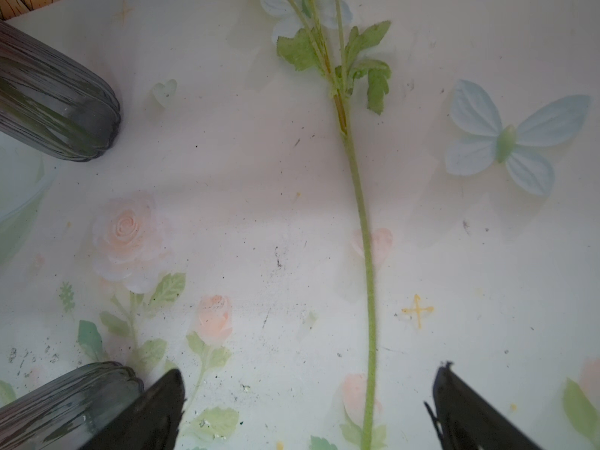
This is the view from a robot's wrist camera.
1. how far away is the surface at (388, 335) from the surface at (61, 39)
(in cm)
55.5 cm.
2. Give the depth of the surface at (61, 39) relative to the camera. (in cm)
37.5 cm.
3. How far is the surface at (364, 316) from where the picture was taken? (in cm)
22.5 cm.
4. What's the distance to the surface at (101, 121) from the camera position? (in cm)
30.4 cm.
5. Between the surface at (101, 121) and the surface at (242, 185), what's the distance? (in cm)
18.6 cm.
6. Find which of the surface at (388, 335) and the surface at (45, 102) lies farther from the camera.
The surface at (45, 102).
